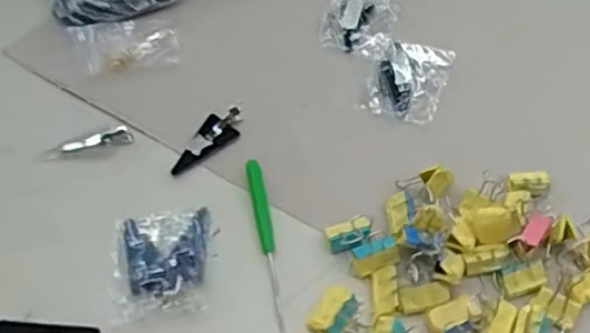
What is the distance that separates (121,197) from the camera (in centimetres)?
44.3

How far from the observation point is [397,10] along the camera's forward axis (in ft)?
1.686

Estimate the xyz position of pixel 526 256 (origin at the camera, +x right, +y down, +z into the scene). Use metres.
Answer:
(0.139, 0.055, 0.364)

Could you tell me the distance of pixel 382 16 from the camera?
1.669 feet

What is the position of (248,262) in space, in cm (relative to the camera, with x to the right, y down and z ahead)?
(-2.3, 5.8, 40.6)

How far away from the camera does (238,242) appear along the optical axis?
0.415 meters

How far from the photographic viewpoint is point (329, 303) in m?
0.368

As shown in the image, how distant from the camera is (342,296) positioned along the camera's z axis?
369 millimetres

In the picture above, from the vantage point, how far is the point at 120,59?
0.503m

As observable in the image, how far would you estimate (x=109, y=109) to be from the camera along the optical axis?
1.670 feet

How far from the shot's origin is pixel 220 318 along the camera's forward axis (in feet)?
1.282
